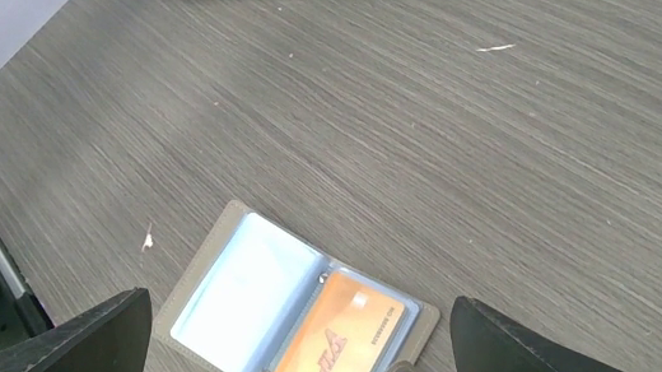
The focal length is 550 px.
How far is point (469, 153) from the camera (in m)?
0.363
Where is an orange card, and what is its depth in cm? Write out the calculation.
Position in the image: (323, 370)
Opposite edges: (298, 330), (371, 369)
Apparent size = sqrt((371 - 298)^2 + (369 - 330)^2) = 83 px
Real size ≈ 5.2 cm
Depth = focal length * real size / apparent size = 550 * 5.2 / 83 = 34.5 cm
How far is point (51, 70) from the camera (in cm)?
55.5
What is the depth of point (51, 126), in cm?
52.1
